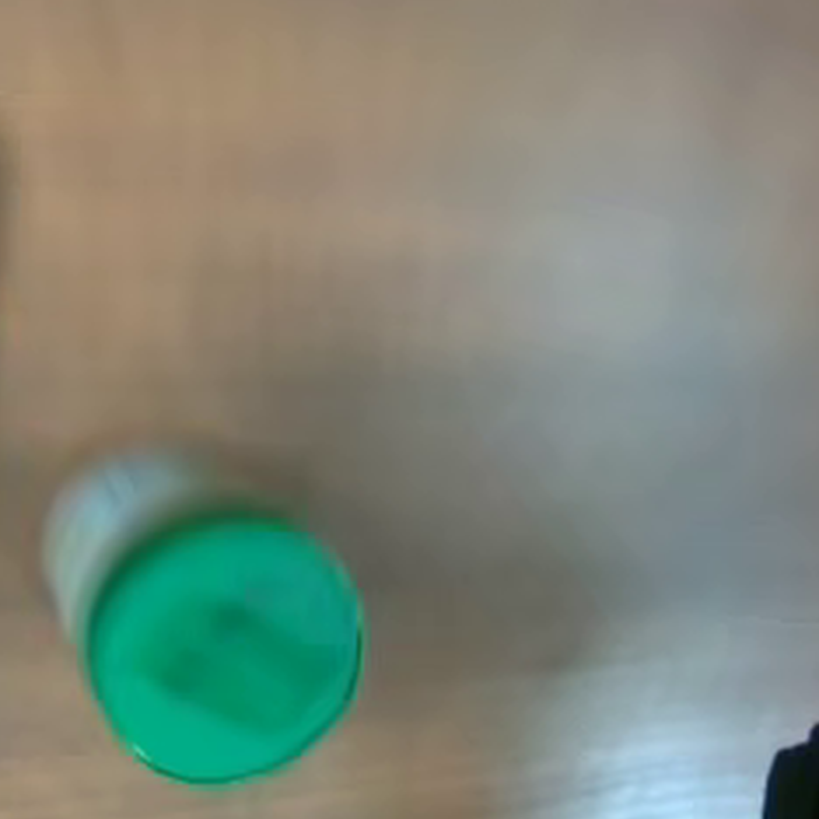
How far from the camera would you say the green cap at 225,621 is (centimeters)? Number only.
27.2

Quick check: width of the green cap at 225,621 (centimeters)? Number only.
6.7

